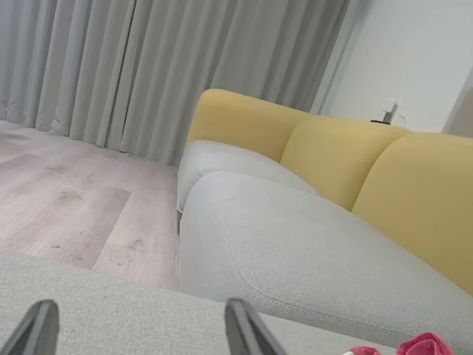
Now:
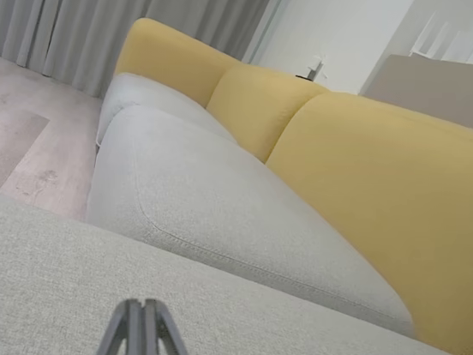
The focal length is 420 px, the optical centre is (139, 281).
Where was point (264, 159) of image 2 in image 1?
[350, 207]
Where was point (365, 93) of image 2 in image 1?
[450, 129]
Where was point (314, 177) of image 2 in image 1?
[408, 221]
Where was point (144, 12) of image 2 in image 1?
[209, 82]
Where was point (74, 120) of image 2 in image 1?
[152, 189]
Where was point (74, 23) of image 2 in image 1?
[146, 102]
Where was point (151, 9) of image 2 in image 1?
[215, 78]
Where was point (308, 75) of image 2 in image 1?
[384, 118]
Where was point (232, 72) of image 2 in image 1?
[303, 125]
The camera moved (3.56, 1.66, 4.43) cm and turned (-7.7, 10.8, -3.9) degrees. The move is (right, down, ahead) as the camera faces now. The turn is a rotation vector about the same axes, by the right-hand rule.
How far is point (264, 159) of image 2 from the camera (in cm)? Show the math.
Same point in image 1: (350, 207)
Lens distortion: small
Without the rotation = (350, 207) rotated by (7.7, -10.8, 3.9) degrees = (269, 166)
Shift in y = 166 − 159 = 7 px, too small to triangulate
Depth by eye ≈ 167.2 cm
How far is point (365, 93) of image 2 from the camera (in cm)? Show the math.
Same point in image 1: (450, 129)
Lens distortion: too large to triangulate
Depth by eye ≈ 170.3 cm
